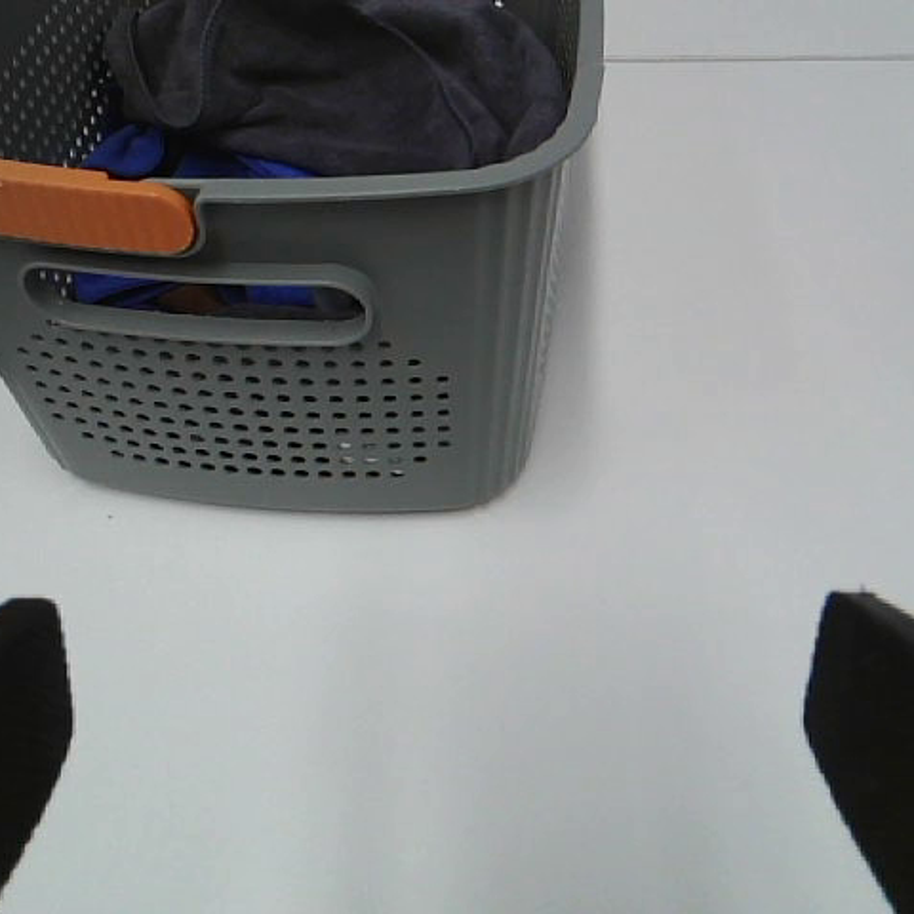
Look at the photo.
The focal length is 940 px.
<question>Compared to the orange handle near <6, 179>, is the grey basket near <271, 400> more to the left or to the right in this photo?</question>
<answer>Right</answer>
<question>Along the horizontal axis, does the gripper sit right of the bright blue cloth near <149, 153>?</question>
<answer>Yes</answer>
<question>Considering only the vertical axis of the image, is the orange handle near <6, 179> down or up from the grey basket near <271, 400>?</question>
<answer>Up</answer>
<question>gripper goes 130 mm forward, fingertips short of the grey basket near <271, 400>?</question>
<answer>Yes</answer>
<question>If the robot picked up the grey basket near <271, 400>, which way would it have to carry it in the image to reach the bright blue cloth near <149, 153>, down or up?</question>
<answer>Up</answer>
<question>To reach where the bright blue cloth near <149, 153> sits, must the orange handle near <6, 179> move closer to the camera or farther from the camera?</question>
<answer>Farther</answer>
